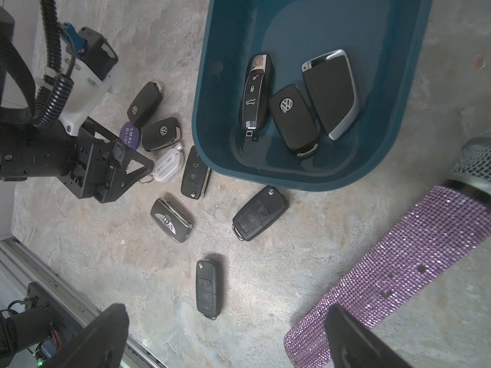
gripper advance needed to reach the black car key at (266, 206) (m): 0.133
the black car key at (266, 206) sideways distance from gripper (m; use signs: + is left): -0.044
the purple rhinestone microphone at (458, 213) lateral side vs the fingertips: right
approach-axis distance from the gripper tips to the purple rhinestone microphone at (458, 213) (m): 0.057
